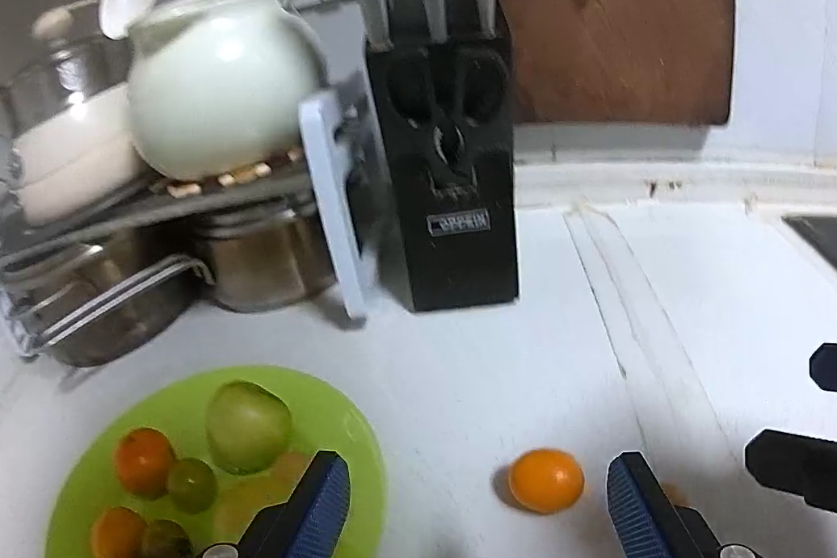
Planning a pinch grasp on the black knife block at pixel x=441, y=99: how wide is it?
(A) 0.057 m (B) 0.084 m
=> B
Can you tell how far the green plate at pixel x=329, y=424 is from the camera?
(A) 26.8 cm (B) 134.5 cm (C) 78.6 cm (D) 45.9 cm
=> A
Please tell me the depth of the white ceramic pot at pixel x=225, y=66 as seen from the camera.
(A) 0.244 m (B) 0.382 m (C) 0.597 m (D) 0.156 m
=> A
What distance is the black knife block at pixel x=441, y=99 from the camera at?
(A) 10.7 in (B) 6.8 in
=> A
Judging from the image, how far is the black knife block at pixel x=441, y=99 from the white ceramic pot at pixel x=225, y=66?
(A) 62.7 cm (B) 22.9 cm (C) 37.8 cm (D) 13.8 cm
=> D
